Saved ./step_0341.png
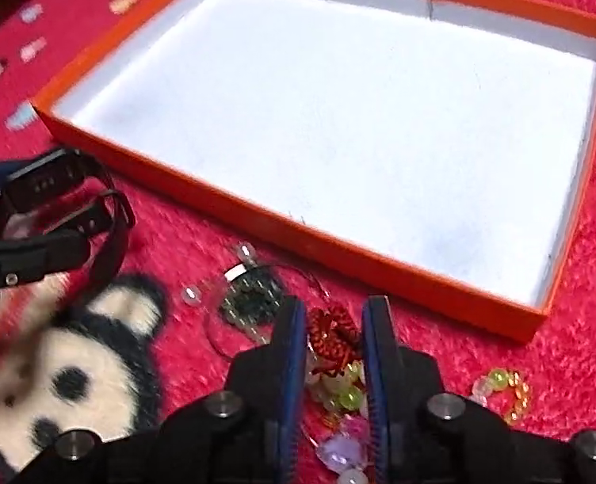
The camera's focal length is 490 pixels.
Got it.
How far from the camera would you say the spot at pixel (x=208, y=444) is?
I'd say 71 mm.
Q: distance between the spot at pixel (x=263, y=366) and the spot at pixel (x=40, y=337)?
Close to 166 mm.
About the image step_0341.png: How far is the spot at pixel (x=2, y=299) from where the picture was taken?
Close to 225 mm.
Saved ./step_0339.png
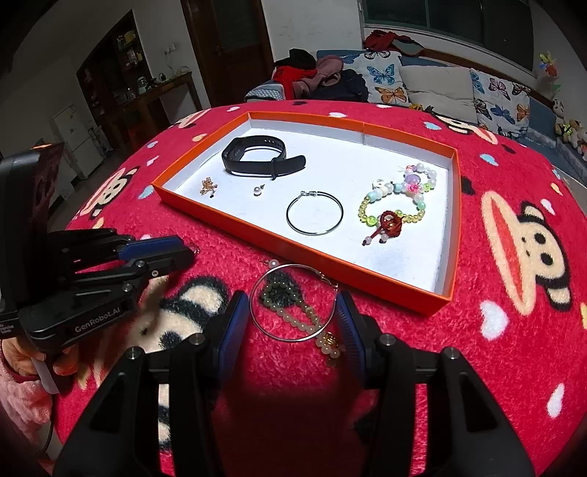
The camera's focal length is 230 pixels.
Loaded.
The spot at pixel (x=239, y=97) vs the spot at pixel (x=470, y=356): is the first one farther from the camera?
yes
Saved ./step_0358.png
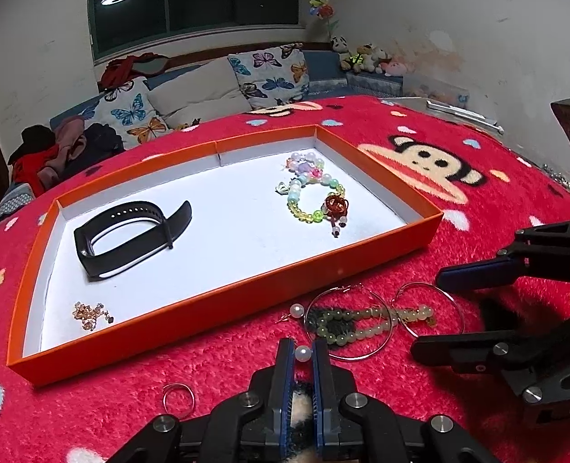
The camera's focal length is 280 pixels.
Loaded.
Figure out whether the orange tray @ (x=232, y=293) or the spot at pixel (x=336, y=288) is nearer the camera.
The orange tray @ (x=232, y=293) is closest.
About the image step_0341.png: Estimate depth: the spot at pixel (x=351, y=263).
About 177 mm from the camera.
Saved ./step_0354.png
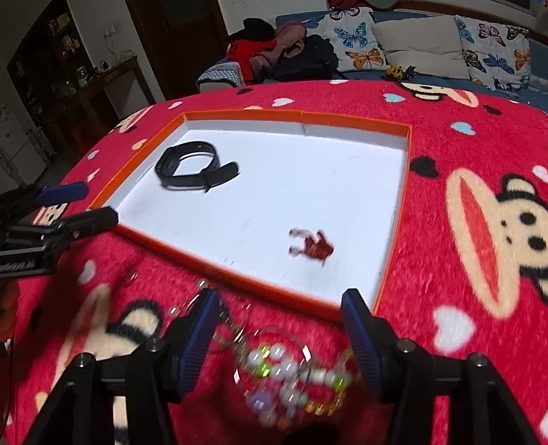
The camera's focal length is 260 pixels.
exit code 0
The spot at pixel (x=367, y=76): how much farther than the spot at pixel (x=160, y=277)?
Around 1007 mm deeper.
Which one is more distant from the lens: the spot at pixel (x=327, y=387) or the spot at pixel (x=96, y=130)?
The spot at pixel (x=96, y=130), by depth.
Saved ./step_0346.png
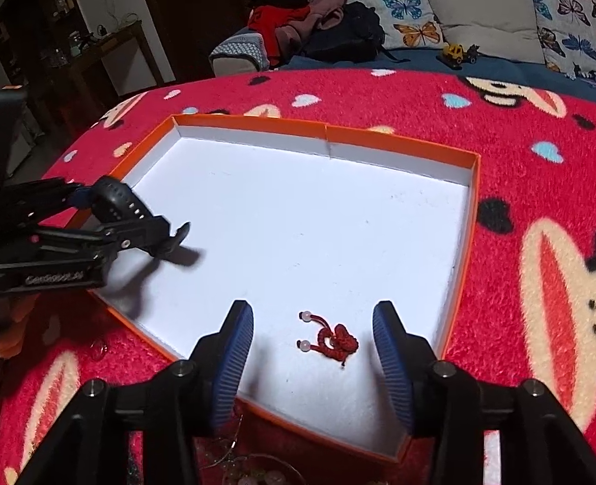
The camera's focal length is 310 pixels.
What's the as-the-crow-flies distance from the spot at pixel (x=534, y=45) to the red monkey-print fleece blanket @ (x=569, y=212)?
~1563 mm
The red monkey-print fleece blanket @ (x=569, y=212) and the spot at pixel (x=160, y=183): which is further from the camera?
The spot at pixel (x=160, y=183) is further.
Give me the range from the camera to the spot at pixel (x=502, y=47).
Roughly 1023 mm.
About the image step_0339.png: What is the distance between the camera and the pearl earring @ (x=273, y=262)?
Somewhere near 163 mm.
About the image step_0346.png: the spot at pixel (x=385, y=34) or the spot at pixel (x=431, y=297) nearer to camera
It's the spot at pixel (x=431, y=297).
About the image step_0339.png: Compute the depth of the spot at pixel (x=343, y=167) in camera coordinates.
229 mm or so.
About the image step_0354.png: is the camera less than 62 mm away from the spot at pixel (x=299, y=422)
no
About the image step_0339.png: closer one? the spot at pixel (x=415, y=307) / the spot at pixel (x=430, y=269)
That's the spot at pixel (x=415, y=307).
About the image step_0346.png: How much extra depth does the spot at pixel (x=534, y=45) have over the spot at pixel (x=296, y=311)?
About 794 mm further away.
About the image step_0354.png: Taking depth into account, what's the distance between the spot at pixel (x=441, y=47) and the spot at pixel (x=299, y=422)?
1832 mm or so.
